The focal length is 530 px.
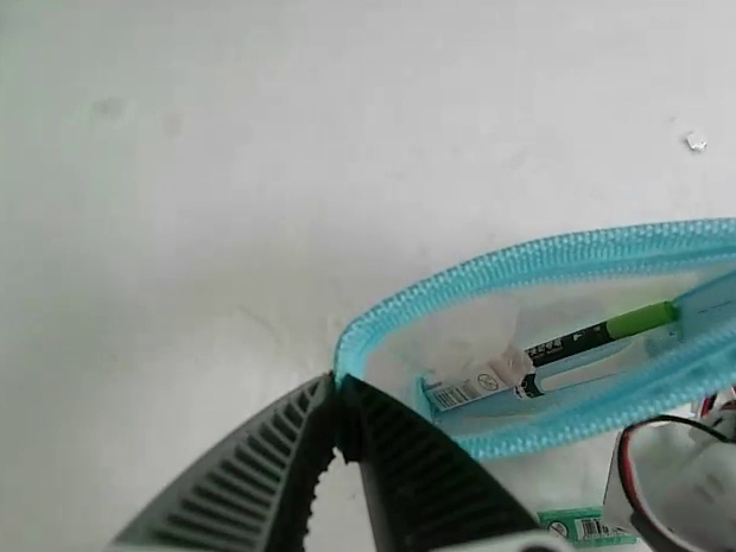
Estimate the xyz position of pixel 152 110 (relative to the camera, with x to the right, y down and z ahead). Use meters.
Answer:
(-0.125, -0.096, 0.312)

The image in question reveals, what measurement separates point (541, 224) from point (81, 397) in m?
0.267

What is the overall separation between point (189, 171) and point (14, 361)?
14.5 cm

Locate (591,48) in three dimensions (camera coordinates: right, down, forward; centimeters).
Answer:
(12.2, -12.4, 29.2)

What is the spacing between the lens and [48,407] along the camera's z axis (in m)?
0.296

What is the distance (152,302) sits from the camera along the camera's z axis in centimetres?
29.9

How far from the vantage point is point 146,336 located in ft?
0.973

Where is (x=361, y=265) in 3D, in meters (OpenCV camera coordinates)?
(-0.004, -0.006, 0.291)

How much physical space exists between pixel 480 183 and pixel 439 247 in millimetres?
41

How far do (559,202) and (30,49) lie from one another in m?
0.325

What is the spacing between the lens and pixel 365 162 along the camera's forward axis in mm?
297

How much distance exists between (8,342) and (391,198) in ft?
0.755

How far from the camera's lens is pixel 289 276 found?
29.4 cm

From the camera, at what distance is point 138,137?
311 millimetres

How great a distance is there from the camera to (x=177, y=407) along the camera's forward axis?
290 millimetres

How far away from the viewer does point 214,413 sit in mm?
289

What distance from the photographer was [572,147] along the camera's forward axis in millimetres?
287

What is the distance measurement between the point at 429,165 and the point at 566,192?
7.4 cm
